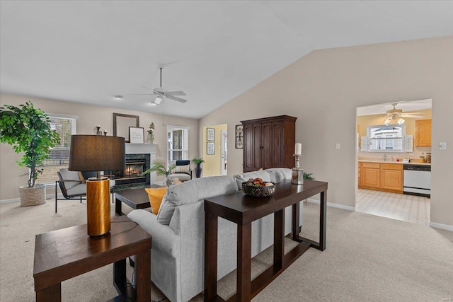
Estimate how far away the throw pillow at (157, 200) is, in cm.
212.9
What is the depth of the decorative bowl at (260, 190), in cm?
182.3
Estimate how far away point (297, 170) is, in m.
2.508
